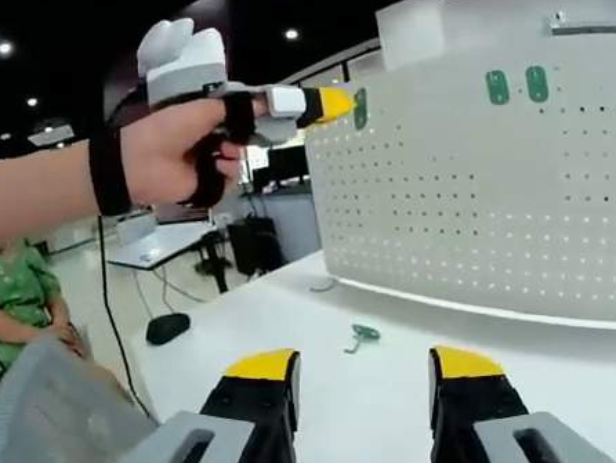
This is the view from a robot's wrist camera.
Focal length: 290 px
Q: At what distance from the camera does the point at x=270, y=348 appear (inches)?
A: 16.2 inches
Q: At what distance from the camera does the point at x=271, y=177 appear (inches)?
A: 119.7 inches
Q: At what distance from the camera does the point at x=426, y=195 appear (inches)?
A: 15.2 inches
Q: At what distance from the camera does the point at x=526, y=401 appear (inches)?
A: 7.6 inches
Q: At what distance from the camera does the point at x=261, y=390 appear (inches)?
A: 3.0 inches
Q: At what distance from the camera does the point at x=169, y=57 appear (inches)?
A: 6.9 inches
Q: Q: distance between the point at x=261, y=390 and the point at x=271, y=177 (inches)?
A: 120.0 inches
